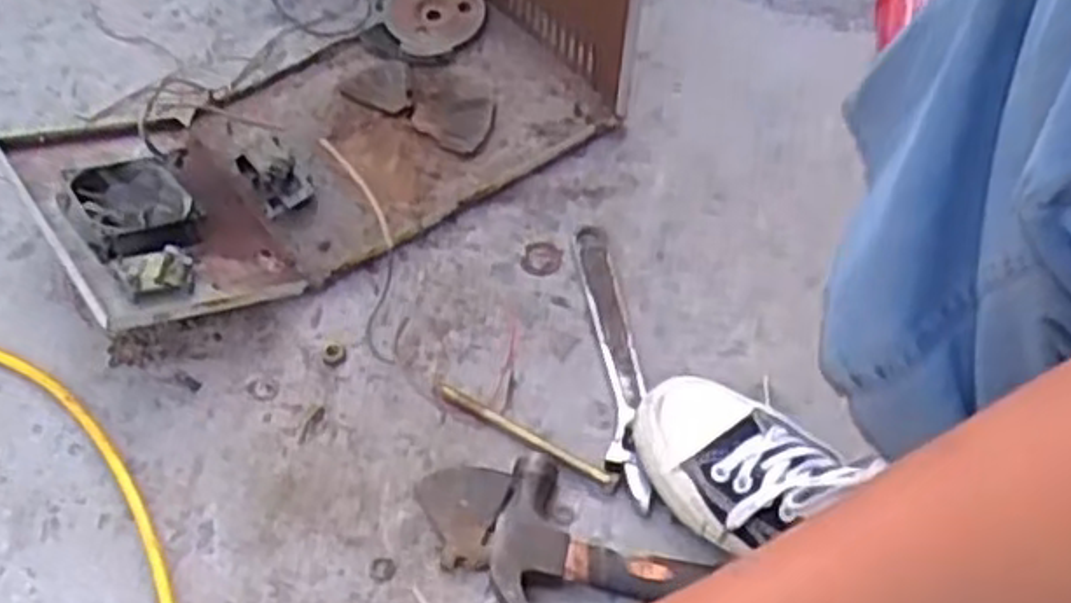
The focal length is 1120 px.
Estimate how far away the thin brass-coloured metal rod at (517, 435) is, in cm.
75.3
